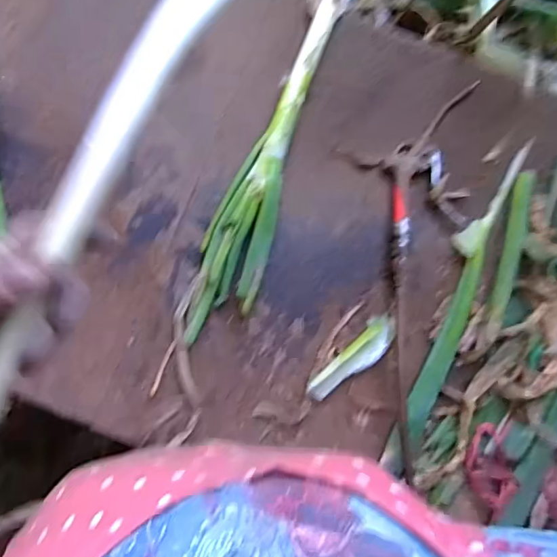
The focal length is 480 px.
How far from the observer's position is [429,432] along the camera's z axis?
23.28 inches

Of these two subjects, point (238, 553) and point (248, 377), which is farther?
point (248, 377)

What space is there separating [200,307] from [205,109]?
24.3 cm

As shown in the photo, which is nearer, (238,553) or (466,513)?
(238,553)

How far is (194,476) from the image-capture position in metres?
0.328

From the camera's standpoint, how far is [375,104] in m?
0.584

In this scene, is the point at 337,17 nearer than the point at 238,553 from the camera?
No

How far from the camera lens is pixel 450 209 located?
1.921 ft

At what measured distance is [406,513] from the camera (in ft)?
0.971

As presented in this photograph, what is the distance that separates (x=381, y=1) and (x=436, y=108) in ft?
0.821

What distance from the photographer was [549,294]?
1.944 feet

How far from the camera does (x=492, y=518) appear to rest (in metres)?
0.577

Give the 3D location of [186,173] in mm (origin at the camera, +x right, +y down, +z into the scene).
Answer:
(-115, -133, 570)

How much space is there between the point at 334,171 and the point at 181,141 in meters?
0.192

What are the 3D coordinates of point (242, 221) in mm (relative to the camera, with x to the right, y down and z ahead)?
(-44, -70, 551)

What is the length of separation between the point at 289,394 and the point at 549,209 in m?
0.377

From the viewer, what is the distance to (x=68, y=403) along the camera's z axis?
0.550 meters

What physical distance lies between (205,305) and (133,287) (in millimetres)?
91

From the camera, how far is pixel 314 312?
1.926 ft

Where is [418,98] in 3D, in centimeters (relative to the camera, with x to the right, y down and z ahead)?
(17.3, -22.8, 58.3)

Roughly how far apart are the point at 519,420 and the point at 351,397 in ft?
0.609
